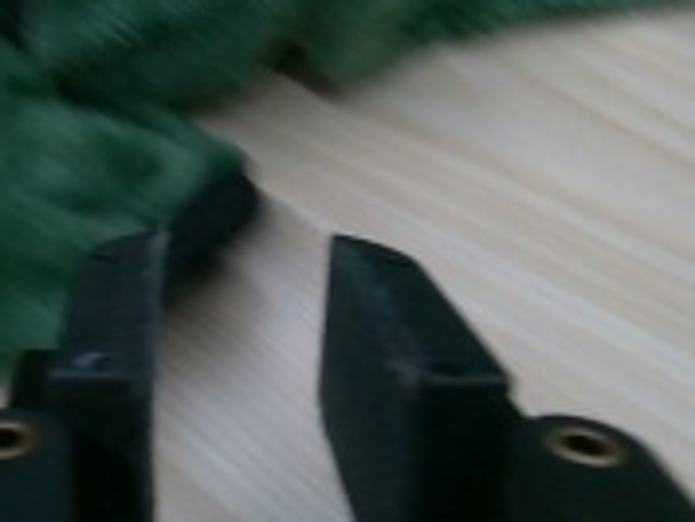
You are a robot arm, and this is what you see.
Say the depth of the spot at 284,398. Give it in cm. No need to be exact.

approximately 15 centimeters

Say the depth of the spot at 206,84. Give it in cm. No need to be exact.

approximately 18 centimeters

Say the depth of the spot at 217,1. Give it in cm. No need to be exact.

approximately 16 centimeters

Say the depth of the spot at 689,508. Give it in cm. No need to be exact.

approximately 7 centimeters

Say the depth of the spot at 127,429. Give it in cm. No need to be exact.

approximately 7 centimeters

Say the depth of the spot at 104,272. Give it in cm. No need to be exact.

approximately 8 centimeters

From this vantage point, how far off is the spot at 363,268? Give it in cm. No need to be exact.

approximately 9 centimeters

